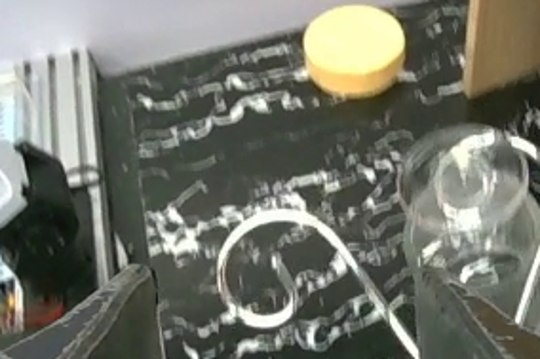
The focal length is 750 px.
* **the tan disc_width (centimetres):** 10.6
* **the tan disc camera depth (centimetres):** 80.5
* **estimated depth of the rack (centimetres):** 74.4
